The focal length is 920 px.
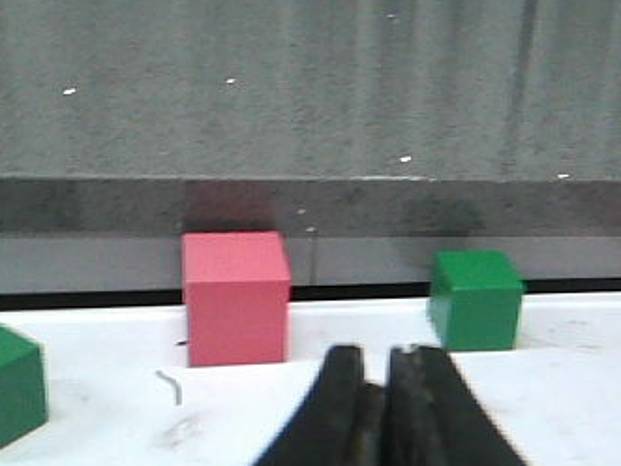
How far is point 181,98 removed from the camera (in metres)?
0.702

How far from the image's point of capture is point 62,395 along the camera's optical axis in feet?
1.750

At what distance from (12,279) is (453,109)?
0.347 meters

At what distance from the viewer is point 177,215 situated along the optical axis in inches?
23.26

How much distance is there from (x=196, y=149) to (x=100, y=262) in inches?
3.72

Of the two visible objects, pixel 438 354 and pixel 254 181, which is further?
pixel 254 181

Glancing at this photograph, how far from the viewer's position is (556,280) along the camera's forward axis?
0.661 metres

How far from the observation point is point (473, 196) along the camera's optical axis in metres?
0.610

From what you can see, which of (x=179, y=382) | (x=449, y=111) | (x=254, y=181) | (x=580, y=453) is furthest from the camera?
(x=449, y=111)

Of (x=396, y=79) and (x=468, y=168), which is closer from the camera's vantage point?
(x=468, y=168)

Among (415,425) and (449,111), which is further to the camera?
(449,111)

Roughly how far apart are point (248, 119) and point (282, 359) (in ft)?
0.639

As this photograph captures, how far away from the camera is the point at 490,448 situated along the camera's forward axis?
0.092 metres

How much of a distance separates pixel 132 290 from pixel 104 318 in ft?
0.094

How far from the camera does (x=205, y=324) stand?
0.547 m

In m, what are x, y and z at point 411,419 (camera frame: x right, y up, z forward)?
(0.011, -0.021, 0.103)

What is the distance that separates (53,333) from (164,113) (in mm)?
178

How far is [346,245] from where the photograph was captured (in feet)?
2.029

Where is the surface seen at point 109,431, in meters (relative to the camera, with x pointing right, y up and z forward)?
(-0.106, -0.105, 0.510)

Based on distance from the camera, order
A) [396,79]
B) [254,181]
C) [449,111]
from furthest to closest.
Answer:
[396,79] → [449,111] → [254,181]

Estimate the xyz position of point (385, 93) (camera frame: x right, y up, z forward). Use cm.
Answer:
(6.1, 11.5, 75.0)

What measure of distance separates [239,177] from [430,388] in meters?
0.482

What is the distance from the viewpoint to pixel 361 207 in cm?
60.3
